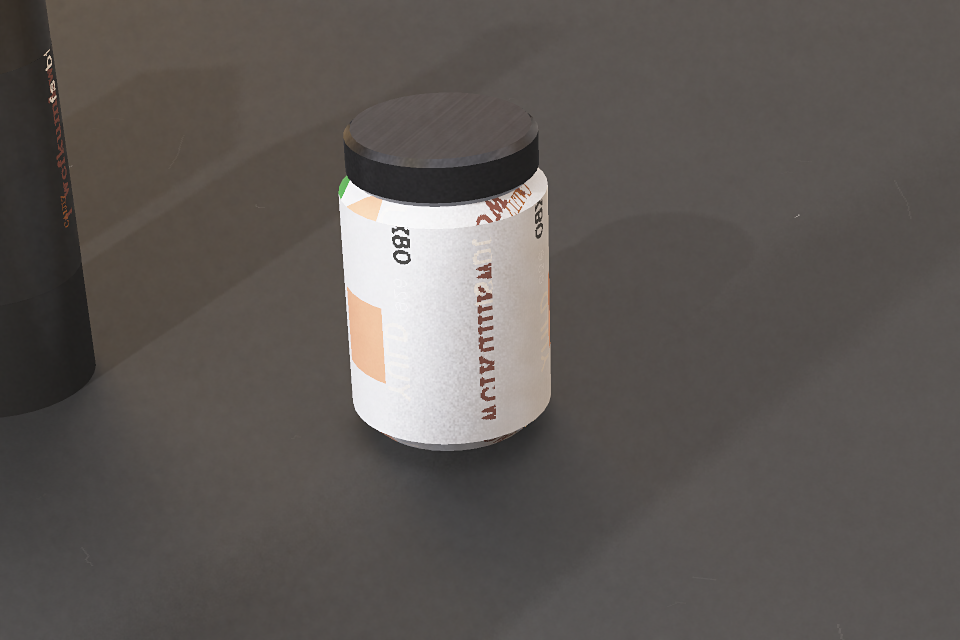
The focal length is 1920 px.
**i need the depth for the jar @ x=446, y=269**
0.563 metres

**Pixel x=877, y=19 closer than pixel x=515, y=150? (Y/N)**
N

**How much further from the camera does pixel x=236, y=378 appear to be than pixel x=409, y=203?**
0.086 metres

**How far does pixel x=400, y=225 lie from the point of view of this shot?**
0.559 metres

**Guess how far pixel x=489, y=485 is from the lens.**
0.579 metres

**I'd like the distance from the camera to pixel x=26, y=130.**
0.592 metres

